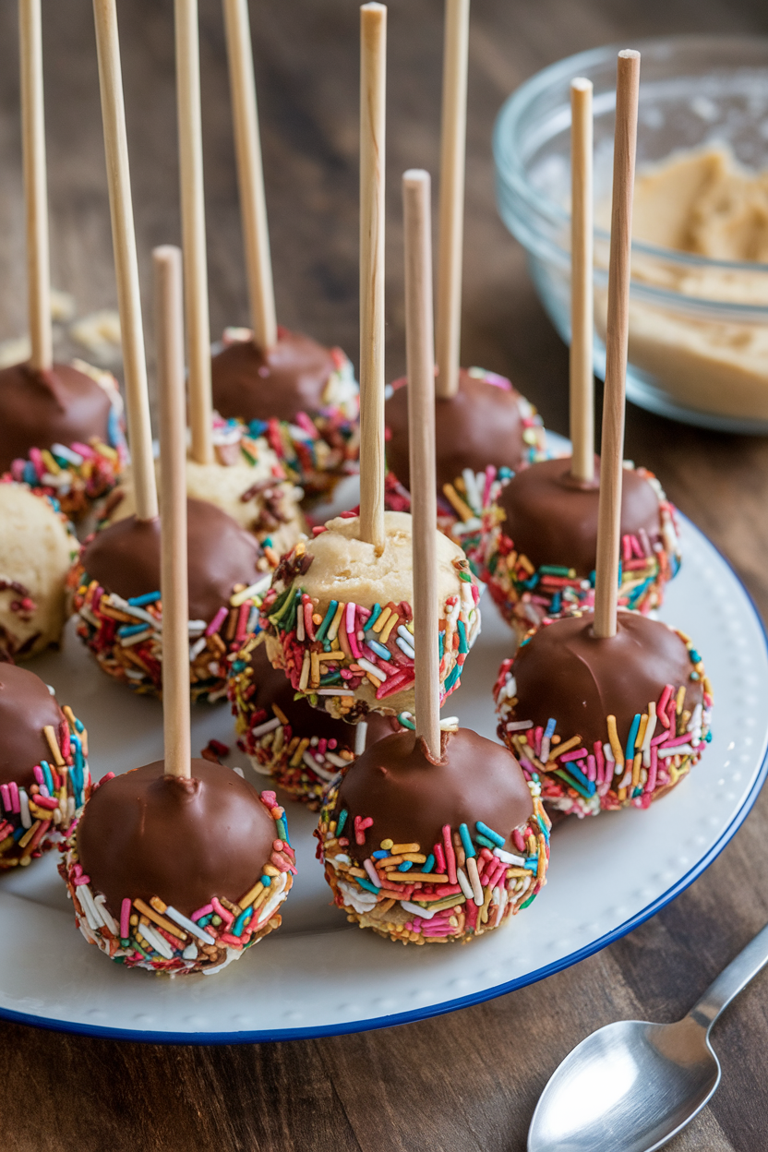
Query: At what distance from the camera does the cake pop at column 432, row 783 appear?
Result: About 34.5 centimeters.
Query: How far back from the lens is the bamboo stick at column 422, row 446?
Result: About 31.5 centimeters.
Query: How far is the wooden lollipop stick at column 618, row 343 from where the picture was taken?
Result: About 35.0 centimeters.
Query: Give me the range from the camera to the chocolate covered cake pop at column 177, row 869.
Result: About 33.8 centimeters.
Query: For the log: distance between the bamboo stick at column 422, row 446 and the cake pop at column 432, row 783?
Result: About 6.6 centimeters.
